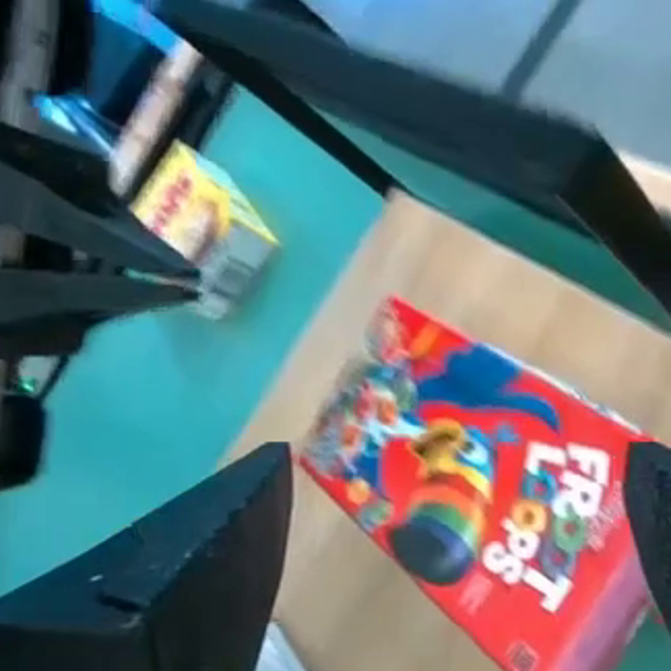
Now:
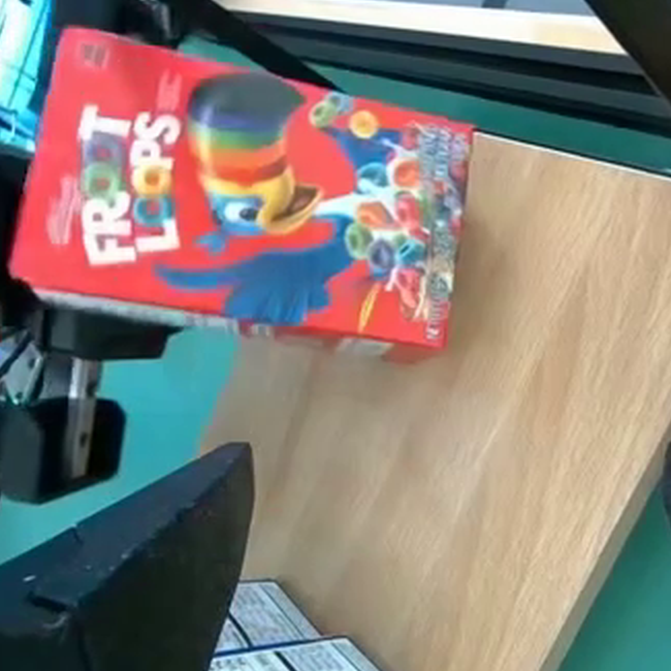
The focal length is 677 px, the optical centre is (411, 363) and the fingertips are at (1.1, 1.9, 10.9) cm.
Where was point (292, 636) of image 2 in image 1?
out of view
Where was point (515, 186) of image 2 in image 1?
[541, 311]
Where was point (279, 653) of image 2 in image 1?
out of view
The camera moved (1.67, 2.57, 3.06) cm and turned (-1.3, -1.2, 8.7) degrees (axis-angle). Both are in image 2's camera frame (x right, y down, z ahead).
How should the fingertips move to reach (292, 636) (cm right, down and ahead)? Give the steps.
Match in image 1: out of view, so can't triangulate
Depth ≈ 22.8 cm
Right of the camera = (x - centre x) × depth / focal length = (292 - 411) × 22.8 / 677 = -4.0 cm
Down from the camera = (y - centre y) × depth / focal length = (636 - 363) × 22.8 / 677 = 9.2 cm
Offset = (right, down, depth) - fingertips = (-4.0, 9.2, 22.8) - (1.1, 1.9, 10.9) = (-5.1, 7.3, 11.9) cm
Between the fingers? no
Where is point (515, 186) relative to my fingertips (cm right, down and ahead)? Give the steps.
Match in image 1: (541, 311)
Lens distortion: small
With the camera's turn undone = (541, 311) rotated by (1.3, 1.2, -8.7) degrees = (545, 275)
Disparity in y = 275 - 186 = 89 px
Pixels from centre = 275 - 363 = -88 px
Depth = (focal length × move down - pixels from centre × move ahead) / disparity = (677 × 2.57 - (-88) × 3.06) / 89 = (1739.89 - (-269.28)) / 89 = 2009.17 / 89 = 22.6 cm
Right of the camera = (x - centre x) × depth / focal length = (515 - 411) × 22.6 / 677 = 3.5 cm
Down from the camera = (y - centre y) × depth / focal length = (186 - 363) × 22.6 / 677 = -5.9 cm
Offset = (right, down, depth) - fingertips = (3.5, -5.9, 22.6) - (1.1, 1.9, 10.9) = (2.4, -7.8, 11.7) cm
Between the fingers? no
